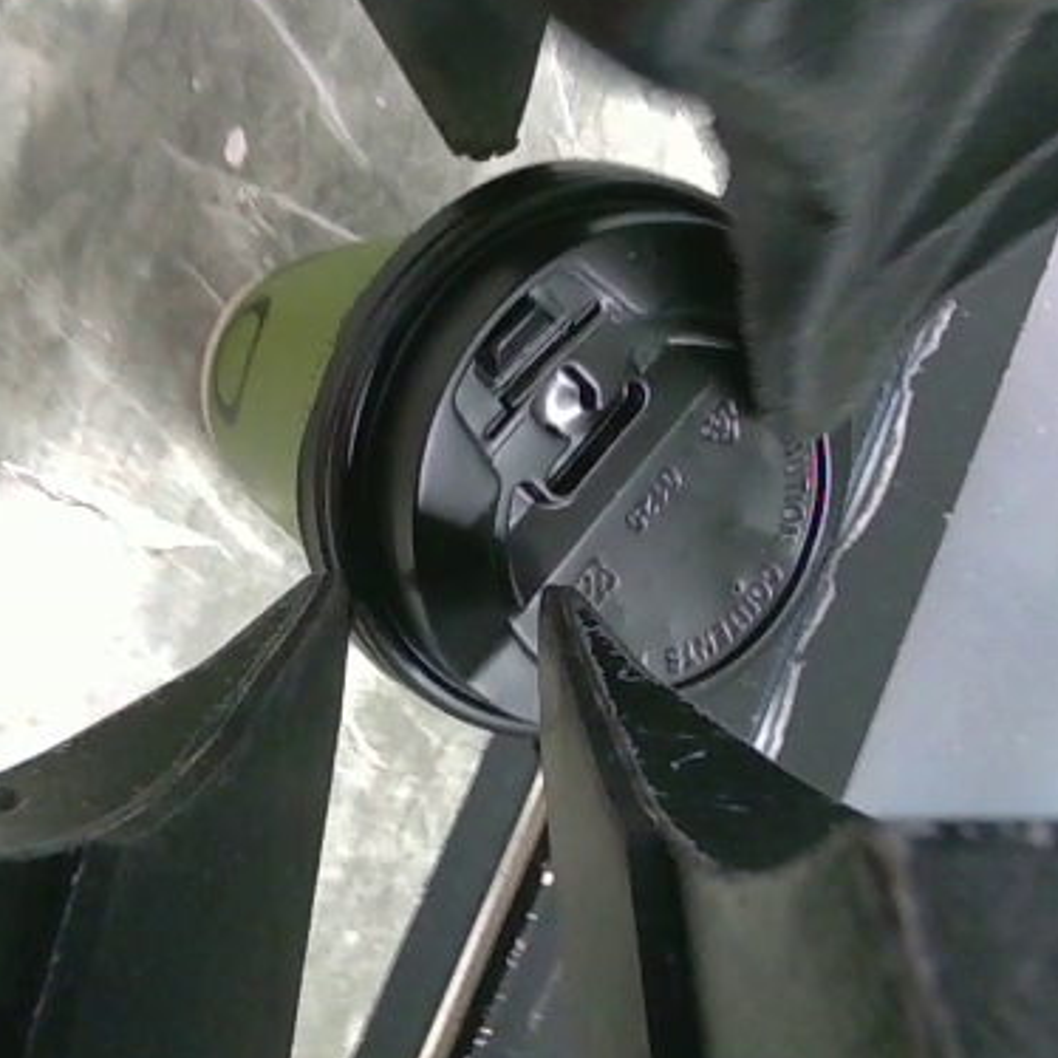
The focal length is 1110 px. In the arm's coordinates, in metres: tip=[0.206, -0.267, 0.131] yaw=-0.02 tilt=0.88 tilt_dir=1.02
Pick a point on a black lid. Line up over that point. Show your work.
Black lid: pixel (530, 425)
Going straight down, the gripper lands at: (441, 593)
Offset right in the picture ~ 0.014 m
Offset up in the picture ~ 0.022 m
Picture right, in the arm's axes = (cos(yaw), sin(yaw)) = (cos(-0.02), sin(-0.02)) = (1.000, -0.020)
Picture up, in the arm's axes = (-sin(yaw), cos(yaw)) = (0.020, 1.000)
Move = offset right * picture right + offset up * picture up = 0.014 * (1.000, -0.020) + 0.022 * (0.020, 1.000) = (0.014, 0.022) m
New position = tip + move = (0.206, -0.267) + (0.014, 0.022) = (0.220, -0.245) m
Distance to move = sqrt(0.014**2 + 0.022**2) = 0.026 m
Lined up already (within 0.02 m)? 0.026 >= 0.02, so no
